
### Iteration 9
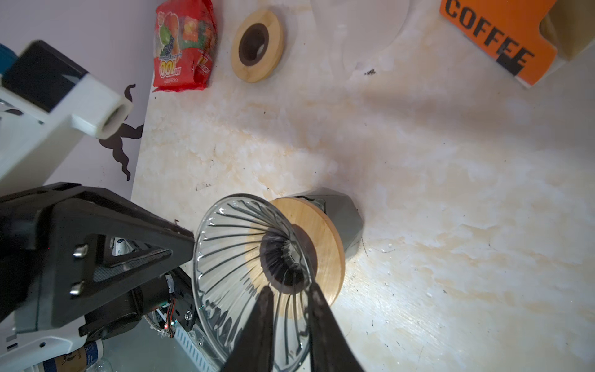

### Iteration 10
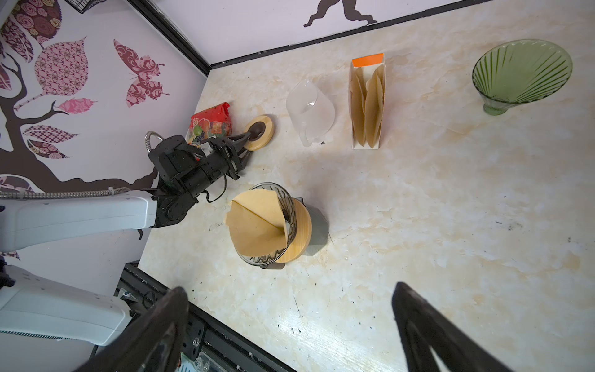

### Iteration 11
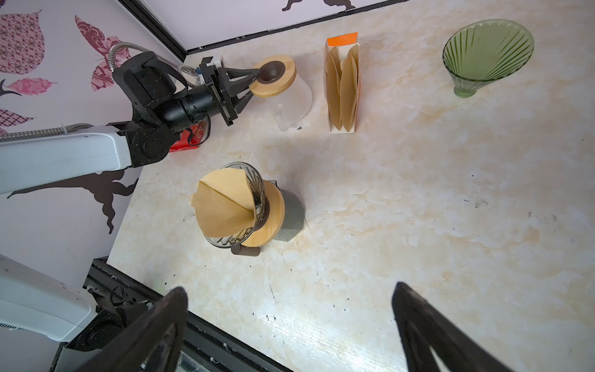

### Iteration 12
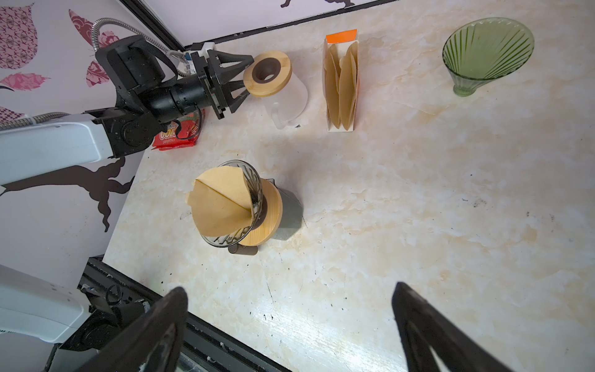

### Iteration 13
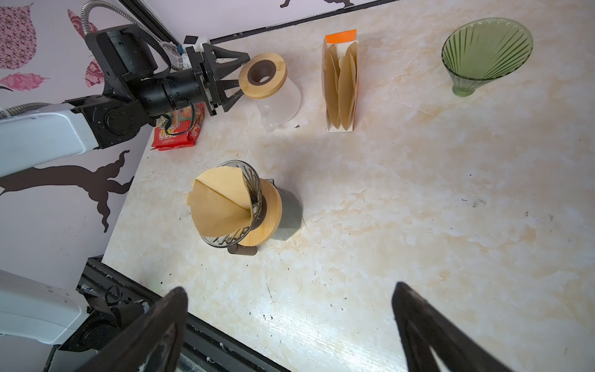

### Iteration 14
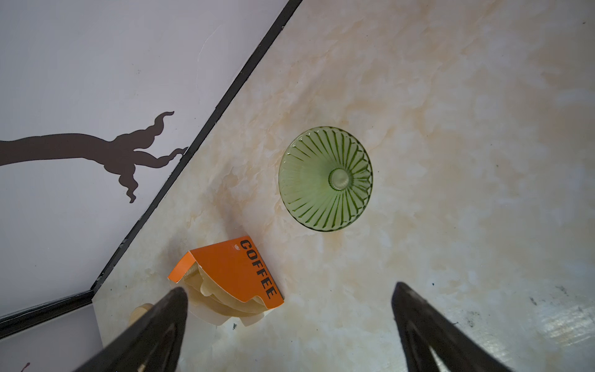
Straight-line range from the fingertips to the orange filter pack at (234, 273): 20.0 centimetres.
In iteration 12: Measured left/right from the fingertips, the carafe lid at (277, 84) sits 1.5 centimetres to the left.
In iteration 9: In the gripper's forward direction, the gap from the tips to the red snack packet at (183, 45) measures 38.4 centimetres.
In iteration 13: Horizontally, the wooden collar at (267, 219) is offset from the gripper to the left.
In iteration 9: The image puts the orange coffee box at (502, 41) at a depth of 17.8 centimetres.
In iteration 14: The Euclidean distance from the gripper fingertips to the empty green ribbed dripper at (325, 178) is 16.0 centimetres.
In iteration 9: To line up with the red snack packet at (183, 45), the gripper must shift left.
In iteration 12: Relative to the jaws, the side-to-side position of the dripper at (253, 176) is 4.3 centimetres to the left.
